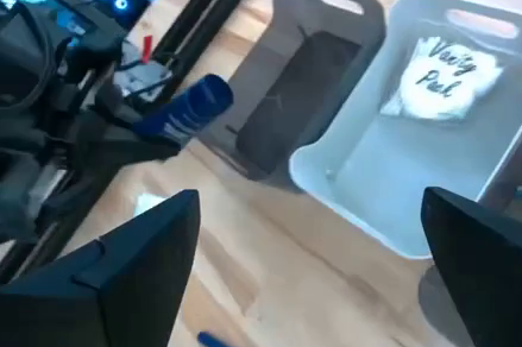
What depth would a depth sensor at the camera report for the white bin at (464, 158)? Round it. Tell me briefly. The depth is 33 centimeters.
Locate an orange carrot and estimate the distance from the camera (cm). I don't see any orange carrot in this image.
